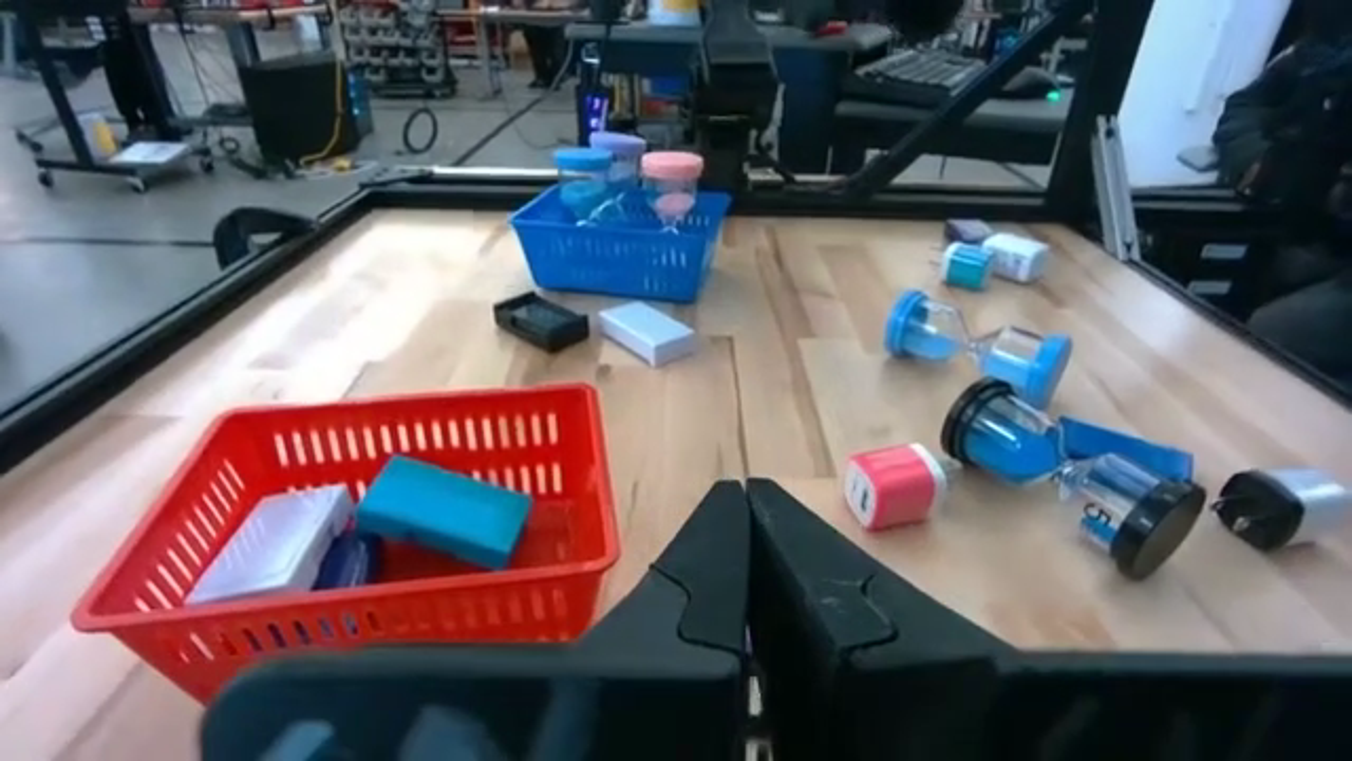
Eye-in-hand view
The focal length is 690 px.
- the pink-and-white cube breadth: 4.4 cm
- the blue bin camera range: 49.9 cm
- distance from the pink-and-white cube located at (x=894, y=485) to the teal block located at (x=442, y=510): 18.8 cm
